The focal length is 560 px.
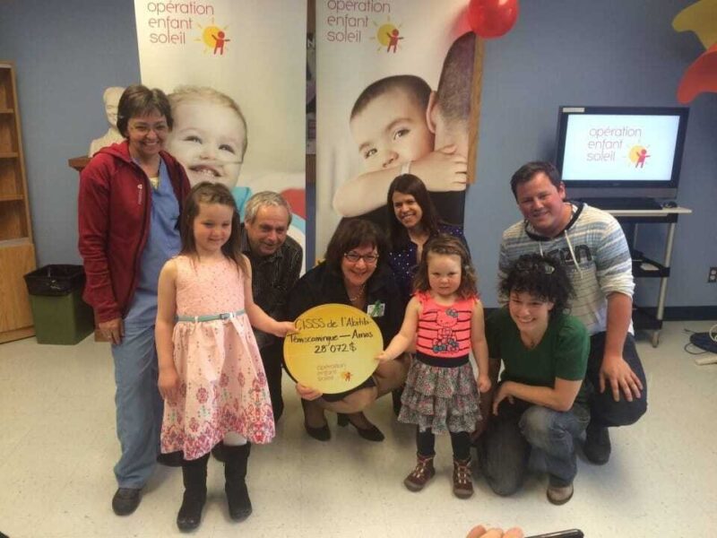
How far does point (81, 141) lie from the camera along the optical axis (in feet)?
11.2

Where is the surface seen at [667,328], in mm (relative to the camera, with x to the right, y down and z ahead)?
(2073, 400, 3740)

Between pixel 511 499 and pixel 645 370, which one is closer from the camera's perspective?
pixel 511 499

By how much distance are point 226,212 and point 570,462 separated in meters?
1.49

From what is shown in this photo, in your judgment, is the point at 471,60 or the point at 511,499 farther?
the point at 471,60

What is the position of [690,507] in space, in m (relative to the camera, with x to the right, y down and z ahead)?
(1.20, 0.86, 2.01)

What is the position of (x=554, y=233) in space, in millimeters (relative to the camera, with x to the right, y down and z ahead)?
(741, -134, 2107)

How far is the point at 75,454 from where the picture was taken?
2.26m

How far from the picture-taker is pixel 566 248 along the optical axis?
82.1 inches

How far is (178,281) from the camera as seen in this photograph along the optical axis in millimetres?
1669

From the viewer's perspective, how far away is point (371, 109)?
3.20 m

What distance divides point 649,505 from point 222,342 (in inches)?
64.3

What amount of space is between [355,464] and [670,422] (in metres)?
1.50

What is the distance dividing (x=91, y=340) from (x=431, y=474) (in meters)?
2.31

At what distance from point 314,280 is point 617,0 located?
2.71 m

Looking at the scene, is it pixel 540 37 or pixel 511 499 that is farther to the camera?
pixel 540 37

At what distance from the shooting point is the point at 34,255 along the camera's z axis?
3393 mm

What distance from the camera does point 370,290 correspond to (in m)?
2.16

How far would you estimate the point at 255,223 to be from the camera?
213cm

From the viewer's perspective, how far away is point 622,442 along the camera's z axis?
243cm

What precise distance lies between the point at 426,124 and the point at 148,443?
227 cm
